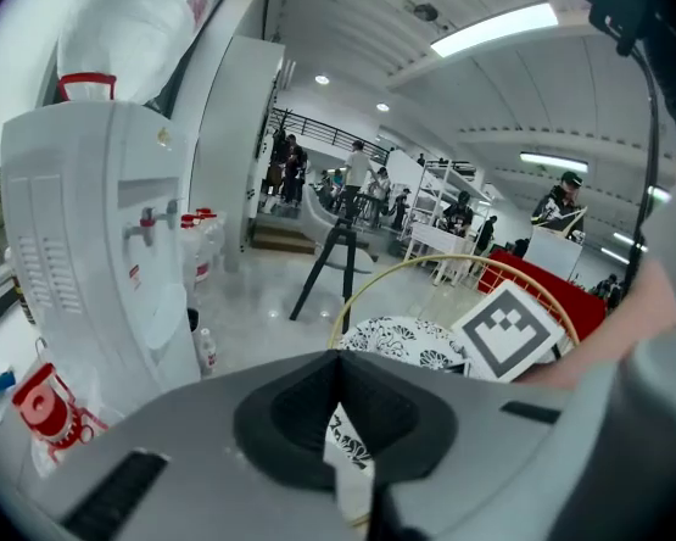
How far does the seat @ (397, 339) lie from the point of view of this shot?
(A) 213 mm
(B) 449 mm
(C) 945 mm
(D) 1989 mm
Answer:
(B) 449 mm
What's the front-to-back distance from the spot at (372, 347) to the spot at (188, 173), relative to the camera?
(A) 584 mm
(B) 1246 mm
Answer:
(A) 584 mm
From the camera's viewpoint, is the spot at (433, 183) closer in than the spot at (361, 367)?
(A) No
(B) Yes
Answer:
(A) No
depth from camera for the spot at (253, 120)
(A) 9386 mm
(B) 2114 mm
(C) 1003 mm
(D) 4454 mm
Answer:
(C) 1003 mm
